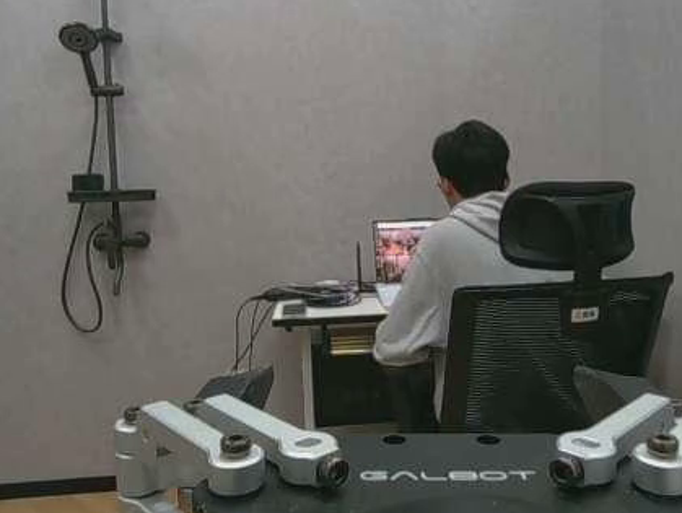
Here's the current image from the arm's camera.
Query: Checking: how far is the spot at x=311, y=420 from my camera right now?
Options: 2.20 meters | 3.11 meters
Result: 2.20 meters
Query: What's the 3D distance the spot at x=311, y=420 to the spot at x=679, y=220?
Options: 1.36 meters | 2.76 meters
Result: 1.36 meters
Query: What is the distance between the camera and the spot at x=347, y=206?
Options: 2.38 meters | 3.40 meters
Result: 2.38 meters
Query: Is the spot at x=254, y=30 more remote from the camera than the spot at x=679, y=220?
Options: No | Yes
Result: Yes
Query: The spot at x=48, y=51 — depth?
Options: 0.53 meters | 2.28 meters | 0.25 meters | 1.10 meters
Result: 2.28 meters
